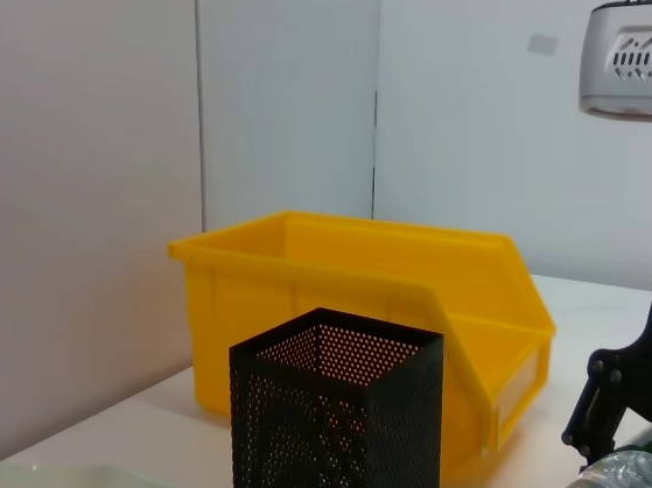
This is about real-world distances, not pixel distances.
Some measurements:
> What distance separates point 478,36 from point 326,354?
57.6 cm
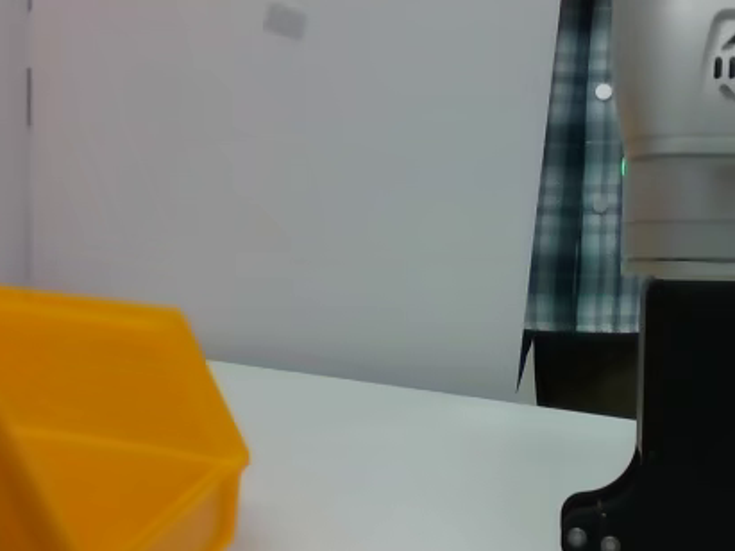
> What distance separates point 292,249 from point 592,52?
41.4 cm
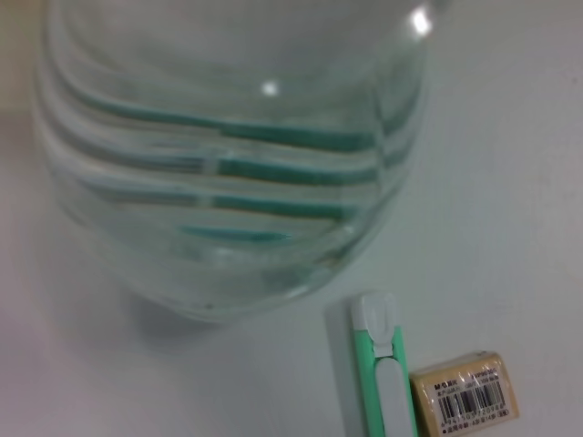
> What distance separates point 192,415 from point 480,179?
12.4 cm
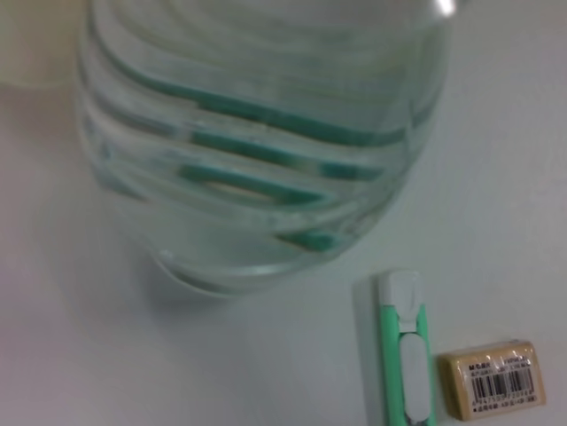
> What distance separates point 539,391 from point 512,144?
9.0 cm
